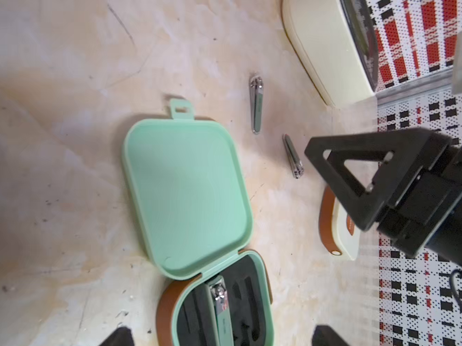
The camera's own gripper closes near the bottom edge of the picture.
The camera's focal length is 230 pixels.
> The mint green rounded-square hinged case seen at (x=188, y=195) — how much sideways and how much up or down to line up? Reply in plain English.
Jog 2.5 cm to the left and 1.2 cm up.
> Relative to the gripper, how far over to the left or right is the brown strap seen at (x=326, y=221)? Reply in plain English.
Approximately 16.1 cm to the right.
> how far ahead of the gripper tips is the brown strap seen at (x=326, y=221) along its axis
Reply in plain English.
Close to 24.2 cm.
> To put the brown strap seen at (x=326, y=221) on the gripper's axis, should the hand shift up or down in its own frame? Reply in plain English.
In the gripper frame, the vertical direction toward the brown strap seen at (x=326, y=221) is down.
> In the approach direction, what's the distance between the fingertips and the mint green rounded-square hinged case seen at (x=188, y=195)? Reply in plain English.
Approximately 10.5 cm.
